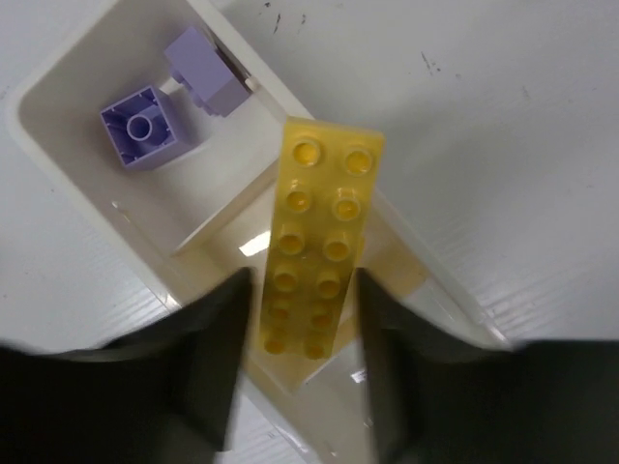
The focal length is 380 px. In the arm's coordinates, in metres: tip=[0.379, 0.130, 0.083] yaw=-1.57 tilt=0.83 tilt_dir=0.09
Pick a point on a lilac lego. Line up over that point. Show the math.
Lilac lego: pixel (198, 68)
Spot straight below the gripper: (303, 277)
Error right in the image ≈ -0.053 m
Error up in the image ≈ 0.092 m
Image right, in the arm's axes = (cos(yaw), sin(yaw)) = (cos(-1.57), sin(-1.57)) = (0.001, -1.000)
Image up, in the arm's axes = (-sin(yaw), cos(yaw)) = (1.000, 0.001)
Move = error right × image right + error up × image up = -0.053 × (0.001, -1.000) + 0.092 × (1.000, 0.001) = (0.092, 0.053) m
Goal = tip + move = (0.379, 0.130) + (0.092, 0.053) = (0.471, 0.183) m
Distance to move = √(0.092² + 0.053²) = 0.106 m
Already lined up (within 0.02 m)? 0.106 ≥ 0.02, so no
